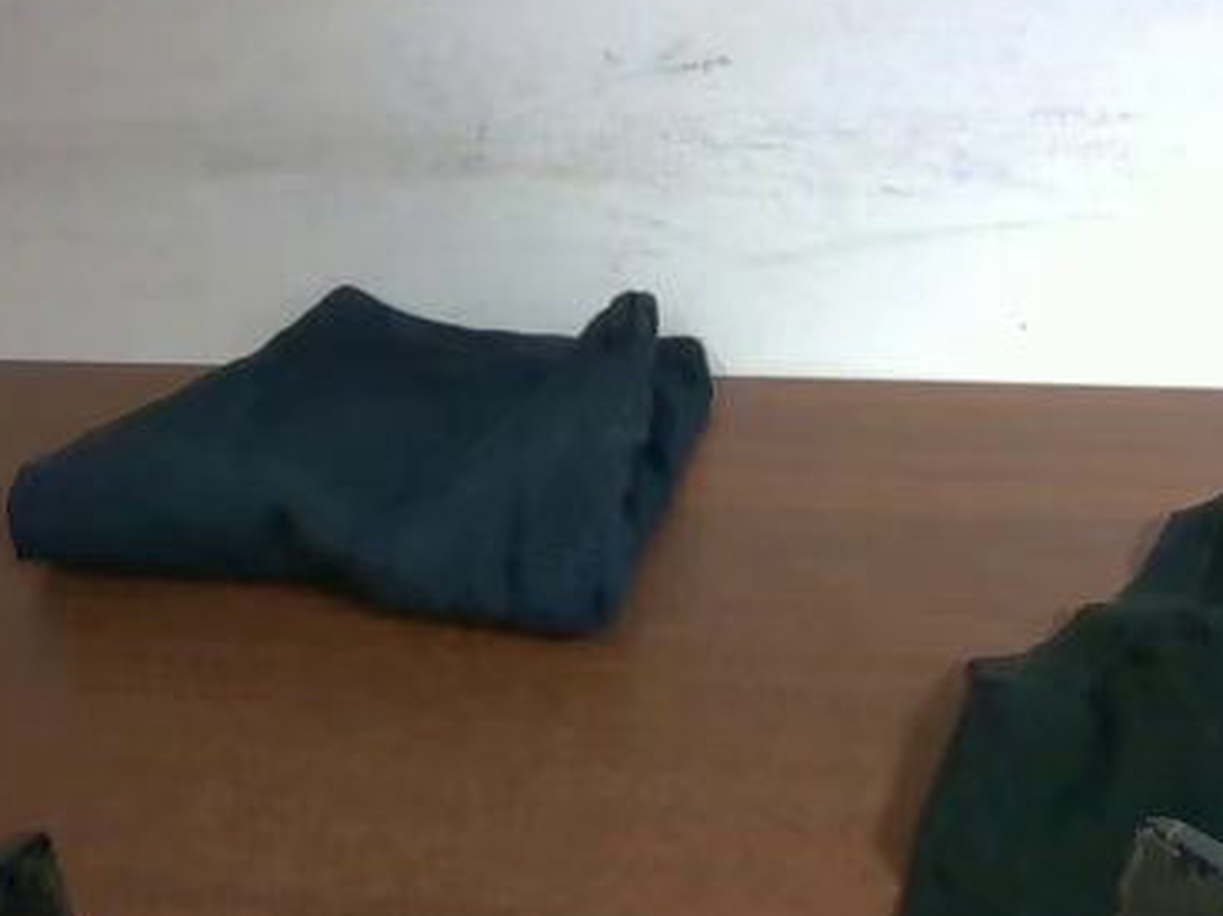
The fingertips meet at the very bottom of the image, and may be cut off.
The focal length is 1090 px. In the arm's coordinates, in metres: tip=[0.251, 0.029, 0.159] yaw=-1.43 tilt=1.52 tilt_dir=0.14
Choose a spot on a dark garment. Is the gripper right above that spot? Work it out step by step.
Dark garment: pixel (424, 464)
Going straight down, the gripper lands: below the image
Error right in the image: about -0.081 m
Error up in the image: about 0.357 m
Image right, in the arm's axes = (cos(yaw), sin(yaw)) = (cos(-1.43), sin(-1.43)) = (0.140, -0.990)
Image up, in the arm's axes = (-sin(yaw), cos(yaw)) = (0.990, 0.140)
Move = error right * image right + error up * image up = -0.081 * (0.140, -0.990) + 0.357 * (0.990, 0.140) = (0.342, 0.130) m
Goal = tip + move = (0.251, 0.029) + (0.342, 0.130) = (0.593, 0.159) m
Distance to move = sqrt(0.342^2 + 0.130^2) = 0.366 m
Lined up (within 0.02 m)? 0.366 >= 0.02, so no
